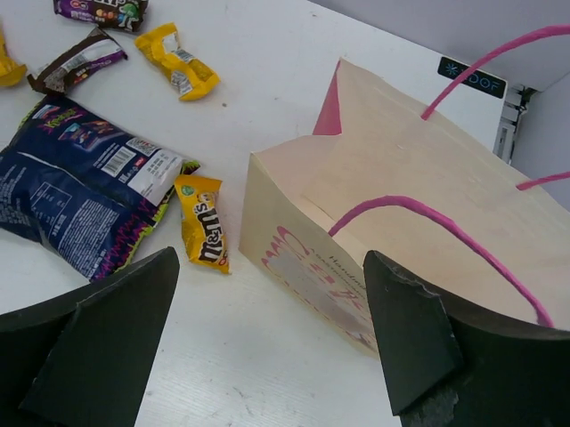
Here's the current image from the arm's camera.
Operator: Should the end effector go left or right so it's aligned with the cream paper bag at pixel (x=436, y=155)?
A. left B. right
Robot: B
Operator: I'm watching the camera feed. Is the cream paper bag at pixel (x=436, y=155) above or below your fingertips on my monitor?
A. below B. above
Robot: B
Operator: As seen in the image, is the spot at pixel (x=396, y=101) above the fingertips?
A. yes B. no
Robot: A
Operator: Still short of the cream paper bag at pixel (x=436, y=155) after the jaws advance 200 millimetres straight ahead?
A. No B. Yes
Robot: A
